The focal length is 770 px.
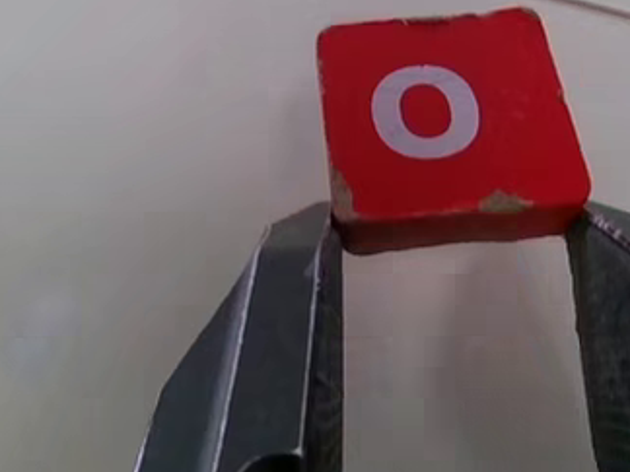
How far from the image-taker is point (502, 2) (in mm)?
139

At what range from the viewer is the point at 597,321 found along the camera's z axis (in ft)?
0.291

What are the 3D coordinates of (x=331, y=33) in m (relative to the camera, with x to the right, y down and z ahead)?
(0.002, -0.030, 0.111)

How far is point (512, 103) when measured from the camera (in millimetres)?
100

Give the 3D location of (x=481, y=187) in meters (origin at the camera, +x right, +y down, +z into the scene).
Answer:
(0.021, -0.006, 0.096)

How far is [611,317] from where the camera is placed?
0.084 meters

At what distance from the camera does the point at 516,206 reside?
9.5cm

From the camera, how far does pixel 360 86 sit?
0.105m

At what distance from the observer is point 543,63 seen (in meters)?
0.102

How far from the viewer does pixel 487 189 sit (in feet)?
0.315

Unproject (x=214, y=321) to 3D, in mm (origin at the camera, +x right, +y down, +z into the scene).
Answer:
(-10, 8, 74)

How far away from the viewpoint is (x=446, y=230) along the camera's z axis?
9.9cm
